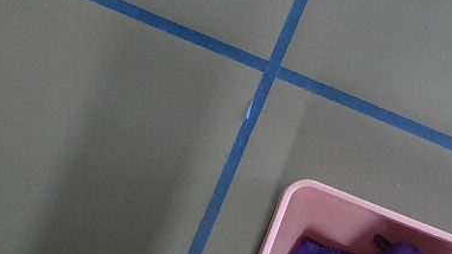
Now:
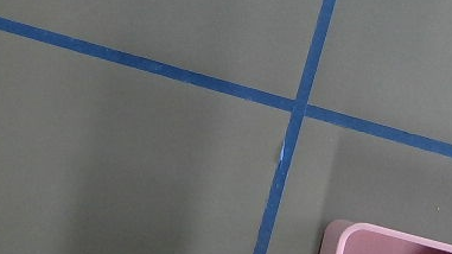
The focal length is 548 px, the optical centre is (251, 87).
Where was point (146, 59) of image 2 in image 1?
[125, 3]
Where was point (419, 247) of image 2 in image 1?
[373, 220]
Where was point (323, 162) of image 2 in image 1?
[288, 125]
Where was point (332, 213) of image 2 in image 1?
[292, 176]
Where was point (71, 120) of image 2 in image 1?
[44, 53]
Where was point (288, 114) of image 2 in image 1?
[260, 74]
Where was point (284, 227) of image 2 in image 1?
[241, 184]
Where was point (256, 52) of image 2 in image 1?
[236, 8]
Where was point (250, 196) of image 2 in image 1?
[212, 150]
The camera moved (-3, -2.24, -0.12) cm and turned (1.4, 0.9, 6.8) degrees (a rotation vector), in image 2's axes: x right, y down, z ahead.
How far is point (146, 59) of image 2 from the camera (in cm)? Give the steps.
Match in image 1: (125, 3)
Lens distortion: small
Without the rotation = (125, 3) rotated by (-1.4, -0.9, -6.8) degrees = (108, 32)
Shift in x = 108 - 146 = -38 px
Pixels from centre = 108 - 251 = -143 px
Depth = (focal length · move right - pixels from centre · move ahead) / shift = (548 · (-3) - (-143) · (-0.12)) / (-38) = (-1644 - 17.16) / (-38) = -1661.16 / (-38) = 43.7 cm
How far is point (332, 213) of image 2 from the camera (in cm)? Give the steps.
Match in image 1: (292, 176)
Lens distortion: small
Without the rotation = (292, 176) rotated by (-1.4, -0.9, -6.8) degrees = (295, 185)
Shift in x = 295 - 332 = -37 px
Pixels from centre = 295 - 251 = 44 px
Depth = (focal length · move right - pixels from centre · move ahead) / shift = (548 · (-3) - 44 · (-0.12)) / (-37) = (-1644 - (-5.28)) / (-37) = -1638.72 / (-37) = 44.3 cm
